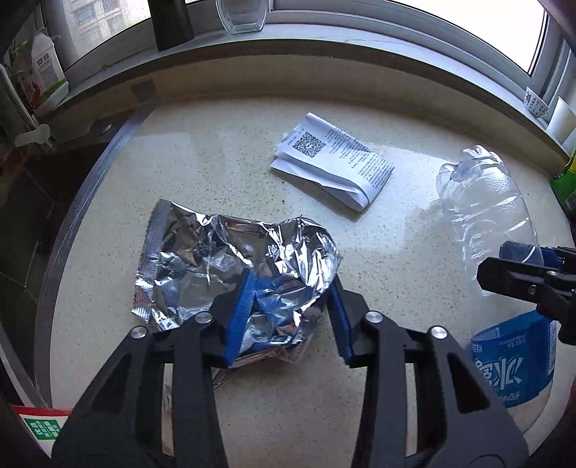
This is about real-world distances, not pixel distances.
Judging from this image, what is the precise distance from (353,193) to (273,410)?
154mm

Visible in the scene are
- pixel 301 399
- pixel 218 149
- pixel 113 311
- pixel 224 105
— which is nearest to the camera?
pixel 301 399

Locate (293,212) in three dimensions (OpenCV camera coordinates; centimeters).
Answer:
(0.3, -1.0, 15.9)

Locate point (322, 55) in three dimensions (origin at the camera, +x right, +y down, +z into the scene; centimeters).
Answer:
(3.7, -19.0, 19.1)

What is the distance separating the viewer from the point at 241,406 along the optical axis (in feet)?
0.32

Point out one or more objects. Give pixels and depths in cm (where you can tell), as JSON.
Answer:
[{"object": "green container", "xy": [566, 187]}, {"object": "speckled counter", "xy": [273, 403], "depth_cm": 9.8}, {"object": "folded printed paper", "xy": [332, 160], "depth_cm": 16.7}, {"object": "white bottle", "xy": [47, 72]}, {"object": "crumpled silver foil wrapper", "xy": [230, 262], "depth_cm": 11.7}]

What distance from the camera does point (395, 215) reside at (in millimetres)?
156

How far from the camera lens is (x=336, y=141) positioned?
0.577ft

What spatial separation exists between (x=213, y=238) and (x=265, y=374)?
0.09 meters

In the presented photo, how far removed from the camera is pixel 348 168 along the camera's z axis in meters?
0.16

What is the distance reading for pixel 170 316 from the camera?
0.343 feet

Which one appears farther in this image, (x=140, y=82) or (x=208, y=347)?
(x=140, y=82)

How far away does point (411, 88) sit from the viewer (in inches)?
7.82

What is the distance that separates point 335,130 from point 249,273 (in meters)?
0.14

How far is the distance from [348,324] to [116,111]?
1.456ft

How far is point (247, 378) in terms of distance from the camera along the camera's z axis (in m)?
0.11

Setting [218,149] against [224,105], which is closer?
[218,149]

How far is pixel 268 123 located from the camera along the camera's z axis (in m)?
0.21
